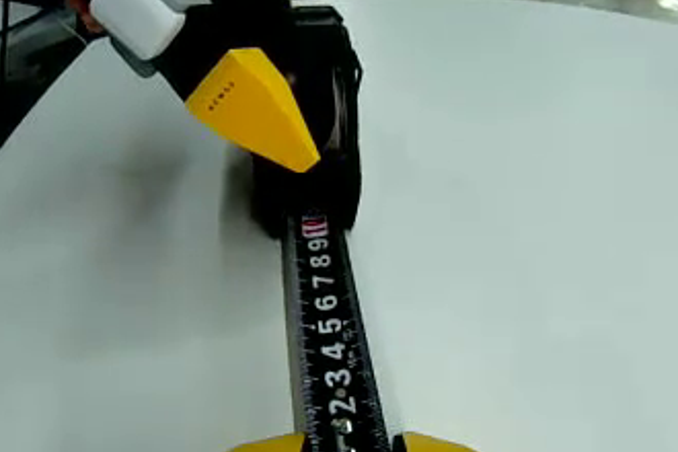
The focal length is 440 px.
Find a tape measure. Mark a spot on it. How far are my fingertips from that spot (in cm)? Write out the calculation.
Where the fingertips would meet: at (367, 418), depth ≈ 12.5 cm
Tape measure: at (346, 434), depth ≈ 11.0 cm
Forward = object depth - fingertip depth = 11.0 - 12.5 = -1.5 cm
Right of the fingertips ≈ -0.6 cm
Down from the fingertips ≈ -0.3 cm
Distance = sqrt(forward^2 + right^2 + down^2) = sqrt((-1.5)^2 + (-0.6)^2 + (-0.3)^2) = 1.6 cm
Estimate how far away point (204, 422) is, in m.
0.128
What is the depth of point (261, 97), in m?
0.139
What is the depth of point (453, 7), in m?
0.460
